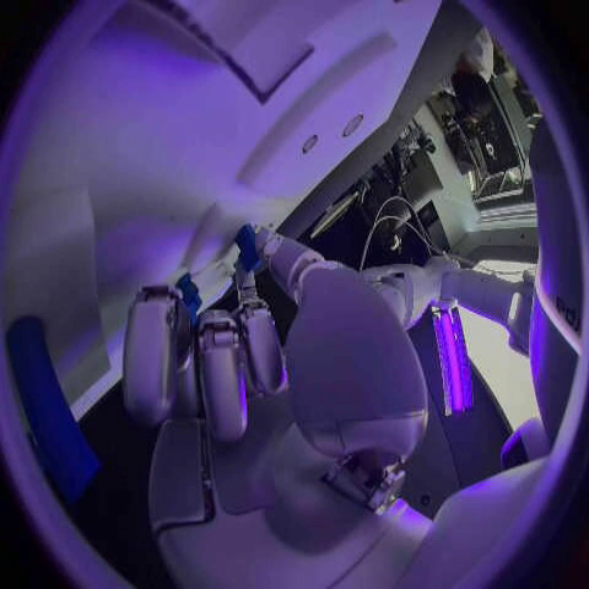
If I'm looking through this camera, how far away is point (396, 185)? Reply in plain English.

The depth of point (396, 185) is 21.7 in.

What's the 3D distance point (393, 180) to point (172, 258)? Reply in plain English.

Measured point to point, point (393, 180) and point (172, 258) are 30.9 in apart.

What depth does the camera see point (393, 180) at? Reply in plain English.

Seen from the camera, point (393, 180) lies at a depth of 22.1 in.

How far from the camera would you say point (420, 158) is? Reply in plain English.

From the lens, point (420, 158) is about 35.7 in away.

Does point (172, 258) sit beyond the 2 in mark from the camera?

Yes

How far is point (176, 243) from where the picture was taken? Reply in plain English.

From the lens, point (176, 243) is about 3.4 in away.

